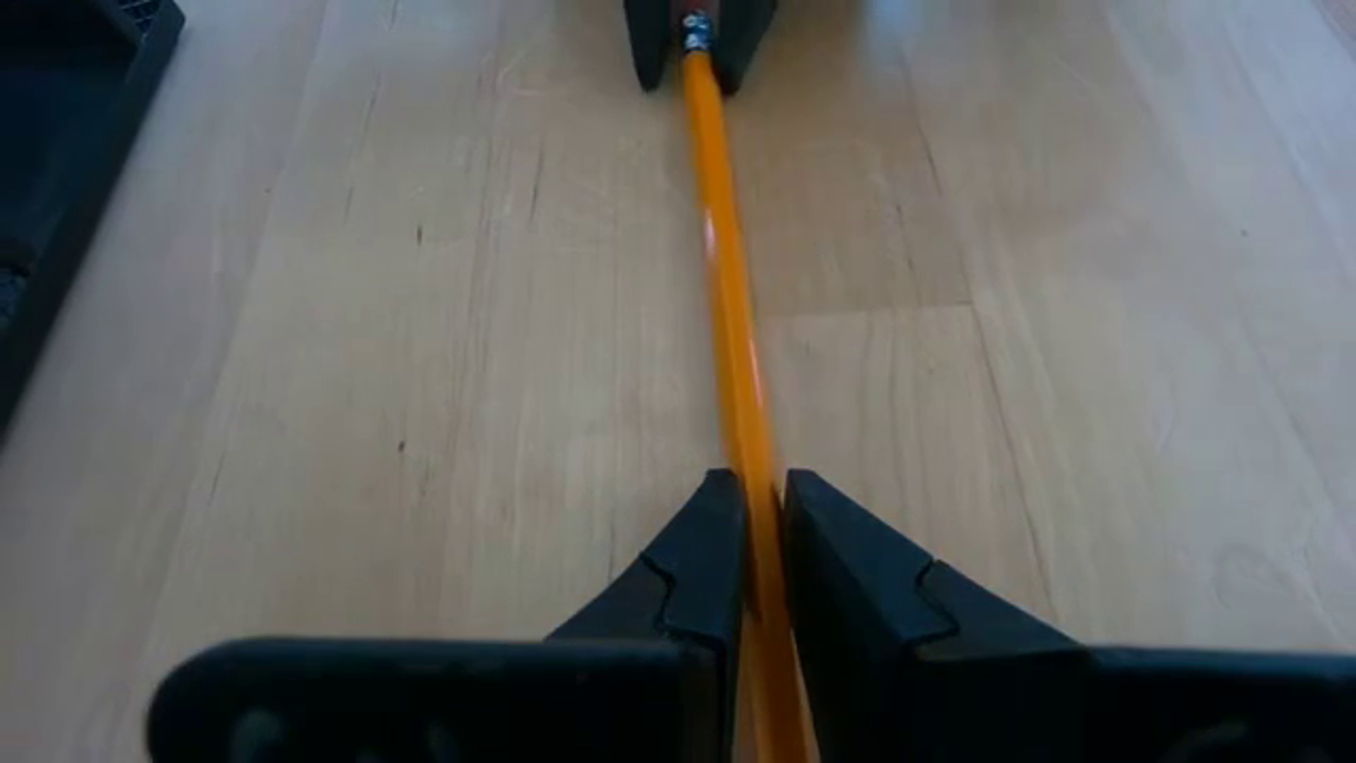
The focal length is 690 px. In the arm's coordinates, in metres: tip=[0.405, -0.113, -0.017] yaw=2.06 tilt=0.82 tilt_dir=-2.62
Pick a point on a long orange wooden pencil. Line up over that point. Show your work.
Long orange wooden pencil: pixel (727, 318)
Where the gripper would land: (747, 509)
Gap right in the picture ≈ -0.002 m
Gap up in the picture ≈ 0.027 m
Picture right, in the arm's axes = (cos(yaw), sin(yaw)) = (cos(2.06), sin(2.06)) = (-0.470, 0.883)
Picture up, in the arm's axes = (-sin(yaw), cos(yaw)) = (-0.883, -0.470)
Move = gap right × picture right + gap up × picture up = -0.002 × (-0.470, 0.883) + 0.027 × (-0.883, -0.470) = (-0.023, -0.014) m
Target = tip + move = (0.405, -0.113) + (-0.023, -0.014) = (0.382, -0.127) m
Length of the move = √((-0.023)² + (-0.014)²) = 0.027 m
Lined up before moving (within 0.02 m)? 0.027 ≥ 0.02, so no
